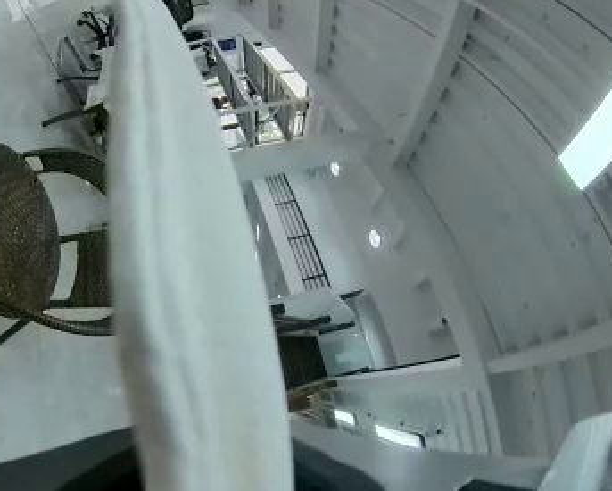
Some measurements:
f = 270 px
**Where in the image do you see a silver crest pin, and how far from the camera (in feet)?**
I can't find the silver crest pin in this picture.

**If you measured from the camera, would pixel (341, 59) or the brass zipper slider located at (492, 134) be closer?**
This photo doesn't show any brass zipper slider.

